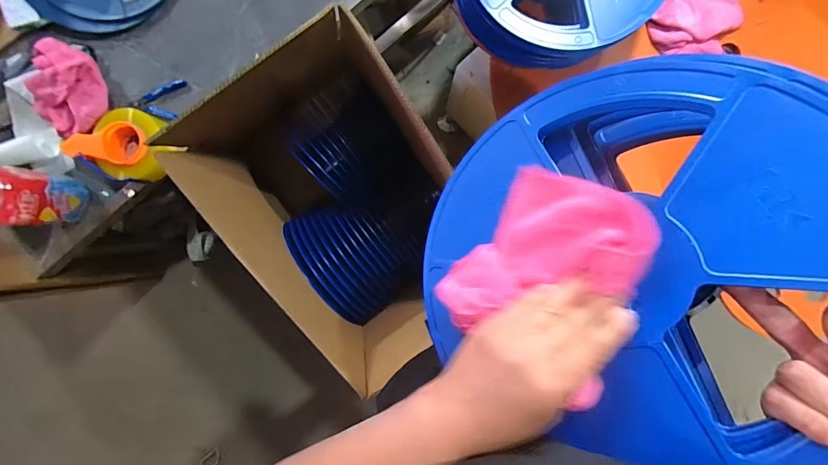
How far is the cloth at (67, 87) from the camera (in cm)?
70.1
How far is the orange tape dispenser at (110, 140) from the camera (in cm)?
70.8
